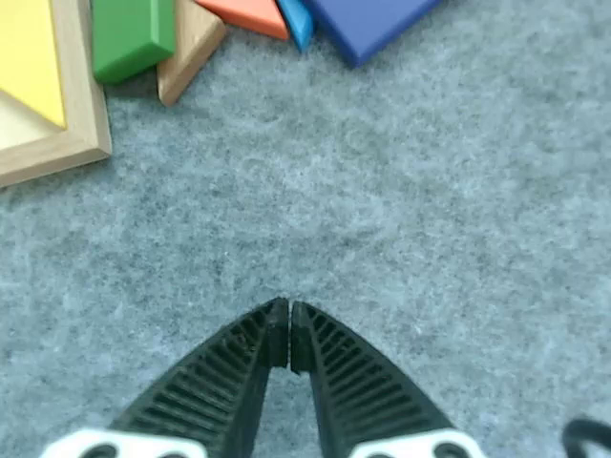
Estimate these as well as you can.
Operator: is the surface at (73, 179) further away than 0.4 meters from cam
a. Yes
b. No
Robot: b
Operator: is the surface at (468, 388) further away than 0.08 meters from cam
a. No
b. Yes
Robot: b
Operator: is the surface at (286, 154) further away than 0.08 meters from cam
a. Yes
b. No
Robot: a
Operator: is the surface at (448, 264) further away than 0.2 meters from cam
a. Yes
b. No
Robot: b
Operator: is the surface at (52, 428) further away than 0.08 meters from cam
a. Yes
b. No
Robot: a
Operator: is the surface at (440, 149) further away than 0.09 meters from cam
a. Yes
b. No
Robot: a
